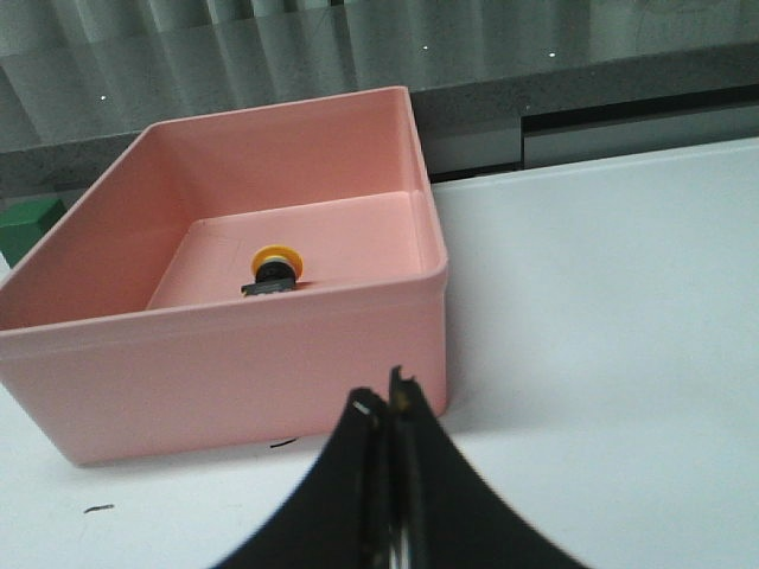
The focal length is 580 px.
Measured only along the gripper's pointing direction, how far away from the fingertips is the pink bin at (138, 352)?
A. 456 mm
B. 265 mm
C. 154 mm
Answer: C
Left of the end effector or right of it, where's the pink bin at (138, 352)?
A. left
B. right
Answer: A
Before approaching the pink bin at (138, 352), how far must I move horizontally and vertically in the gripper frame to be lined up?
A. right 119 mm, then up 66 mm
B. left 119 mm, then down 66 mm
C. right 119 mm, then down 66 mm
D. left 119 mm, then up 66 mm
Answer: B
